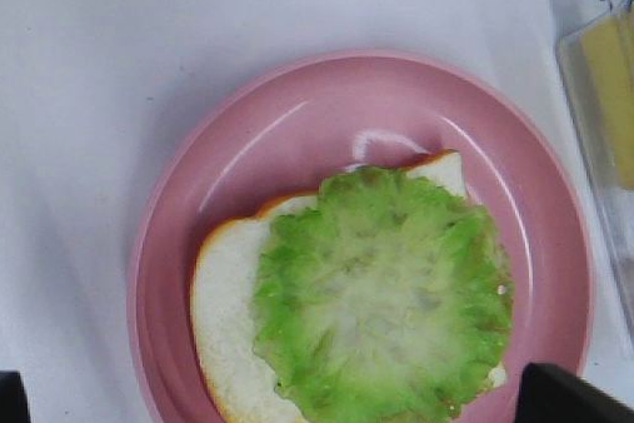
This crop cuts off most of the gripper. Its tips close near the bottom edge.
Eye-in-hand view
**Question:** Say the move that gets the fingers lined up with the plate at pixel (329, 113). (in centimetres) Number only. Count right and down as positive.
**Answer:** (2.8, -3.2)

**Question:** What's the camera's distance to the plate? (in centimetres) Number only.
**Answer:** 27.3

